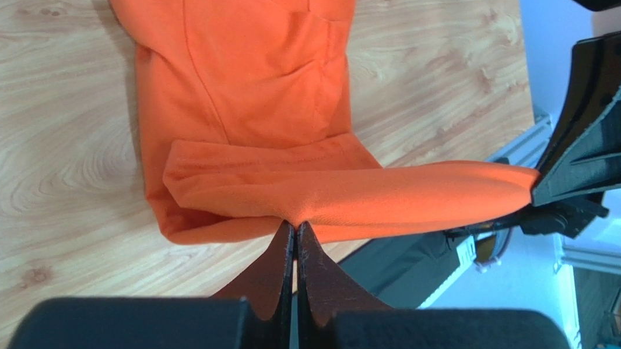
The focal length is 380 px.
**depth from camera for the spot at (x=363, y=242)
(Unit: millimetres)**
It's 419 millimetres away.

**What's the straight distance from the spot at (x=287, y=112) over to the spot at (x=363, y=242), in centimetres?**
Roughly 17.2 centimetres.

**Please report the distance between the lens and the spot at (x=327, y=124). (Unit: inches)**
About 14.6 inches.

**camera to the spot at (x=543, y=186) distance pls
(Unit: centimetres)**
It's about 27.0 centimetres away.

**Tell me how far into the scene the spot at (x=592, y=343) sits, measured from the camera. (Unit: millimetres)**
Somewhere near 3430 millimetres.

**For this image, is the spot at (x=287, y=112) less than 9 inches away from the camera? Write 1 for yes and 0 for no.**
0

